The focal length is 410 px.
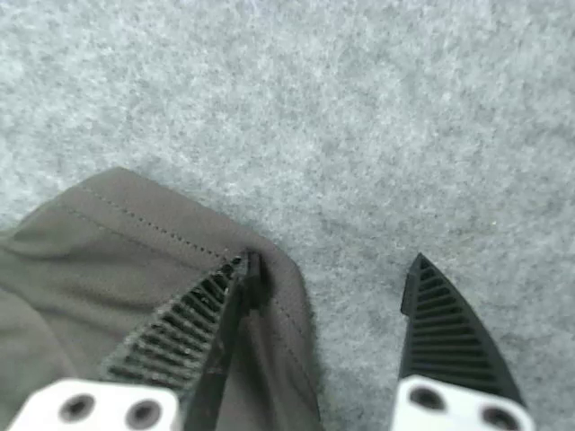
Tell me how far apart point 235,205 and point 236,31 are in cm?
4.9

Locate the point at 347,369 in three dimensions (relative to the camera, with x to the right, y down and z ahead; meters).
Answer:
(0.020, 0.049, 0.128)

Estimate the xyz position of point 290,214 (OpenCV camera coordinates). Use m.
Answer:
(0.002, 0.001, 0.121)

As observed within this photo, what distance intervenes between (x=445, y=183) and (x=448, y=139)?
1.2 cm

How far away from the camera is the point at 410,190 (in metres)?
0.12

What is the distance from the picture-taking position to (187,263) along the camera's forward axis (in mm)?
123

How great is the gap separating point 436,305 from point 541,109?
61mm

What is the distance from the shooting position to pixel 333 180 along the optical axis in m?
0.12

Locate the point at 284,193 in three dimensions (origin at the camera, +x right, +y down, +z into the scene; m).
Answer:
(0.000, -0.005, 0.120)

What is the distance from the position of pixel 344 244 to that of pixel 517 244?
0.162 ft

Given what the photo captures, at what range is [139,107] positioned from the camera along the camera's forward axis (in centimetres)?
11.9

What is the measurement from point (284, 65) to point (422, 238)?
6.3cm

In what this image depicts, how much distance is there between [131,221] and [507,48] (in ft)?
0.38

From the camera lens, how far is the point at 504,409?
0.07 m

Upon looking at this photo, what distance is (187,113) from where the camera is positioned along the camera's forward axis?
0.12 metres

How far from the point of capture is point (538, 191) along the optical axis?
0.377 ft

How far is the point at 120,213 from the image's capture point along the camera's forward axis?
0.395ft

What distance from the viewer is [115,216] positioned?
120 mm
